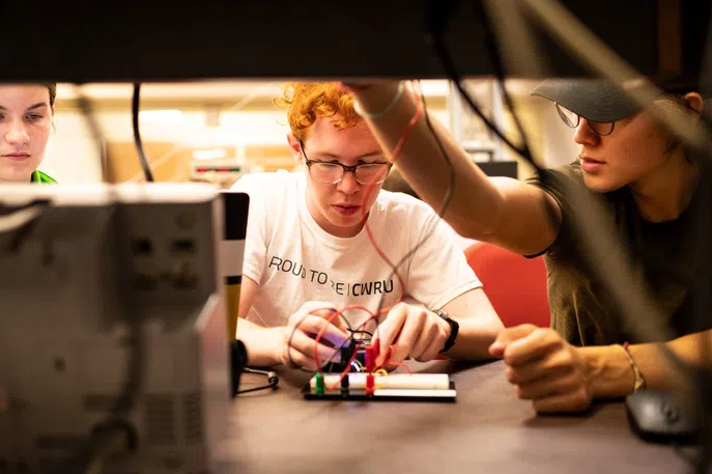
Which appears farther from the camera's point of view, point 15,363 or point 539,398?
point 539,398

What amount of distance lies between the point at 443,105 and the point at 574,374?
15.6 ft

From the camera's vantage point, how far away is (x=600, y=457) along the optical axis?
580mm

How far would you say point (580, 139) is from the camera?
108 cm

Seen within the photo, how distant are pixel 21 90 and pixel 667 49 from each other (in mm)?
1406

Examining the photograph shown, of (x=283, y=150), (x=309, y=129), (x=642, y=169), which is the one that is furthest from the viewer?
(x=283, y=150)

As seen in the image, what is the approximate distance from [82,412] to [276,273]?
991mm

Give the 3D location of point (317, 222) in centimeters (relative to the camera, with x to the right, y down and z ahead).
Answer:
(-10, -4, 156)

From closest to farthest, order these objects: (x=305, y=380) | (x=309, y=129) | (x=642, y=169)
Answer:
(x=305, y=380)
(x=642, y=169)
(x=309, y=129)

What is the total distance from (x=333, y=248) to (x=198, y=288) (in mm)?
998

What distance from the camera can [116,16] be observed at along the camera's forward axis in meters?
0.56

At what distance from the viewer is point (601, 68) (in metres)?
0.56

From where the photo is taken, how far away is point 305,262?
1520 millimetres

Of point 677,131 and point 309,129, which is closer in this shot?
point 677,131

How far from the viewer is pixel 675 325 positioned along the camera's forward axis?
109 centimetres

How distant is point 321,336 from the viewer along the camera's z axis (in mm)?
920

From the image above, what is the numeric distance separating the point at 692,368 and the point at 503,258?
1.21 meters

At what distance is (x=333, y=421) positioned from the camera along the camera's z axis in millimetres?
699

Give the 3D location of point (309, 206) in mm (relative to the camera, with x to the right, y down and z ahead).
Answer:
(-120, -77, 1570)

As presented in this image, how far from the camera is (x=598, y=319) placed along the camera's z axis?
113 centimetres

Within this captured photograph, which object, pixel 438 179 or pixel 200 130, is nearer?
pixel 438 179

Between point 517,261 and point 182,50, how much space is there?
4.18 ft

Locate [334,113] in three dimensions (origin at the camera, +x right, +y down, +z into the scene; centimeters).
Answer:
(-5, -27, 132)
